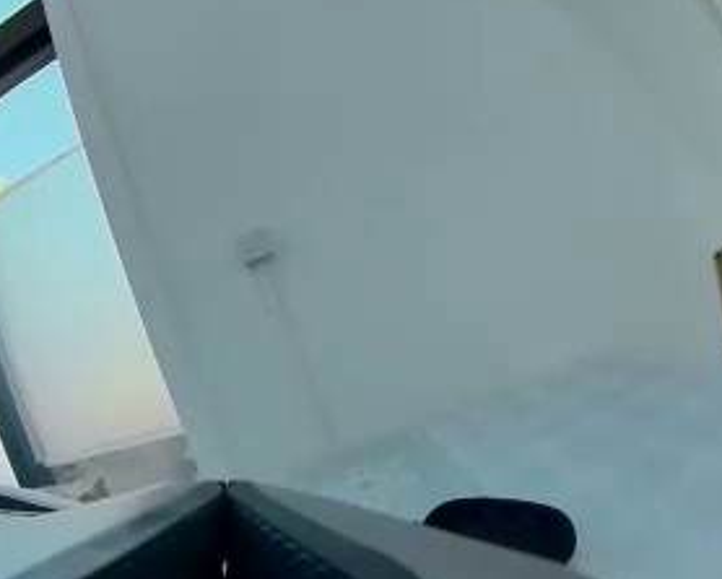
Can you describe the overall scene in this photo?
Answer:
The photo is a tilted, slightly blurry view of a room with a large pale wall and a light floor. A window with a pale covering over much of it is on the left, and a small fitting with a cable is on the wall. A dark rounded object appears near the bottom, beside the gripper.
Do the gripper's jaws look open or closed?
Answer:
They look closed.
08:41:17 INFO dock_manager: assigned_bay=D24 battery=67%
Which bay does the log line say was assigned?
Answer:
The assigned bay is D24.
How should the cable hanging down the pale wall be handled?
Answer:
Hold it gently and avoid tugging, so it doesn't strain where it joins the fitting on the wall.
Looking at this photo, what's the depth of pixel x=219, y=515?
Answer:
Around 9.3 centimetres.
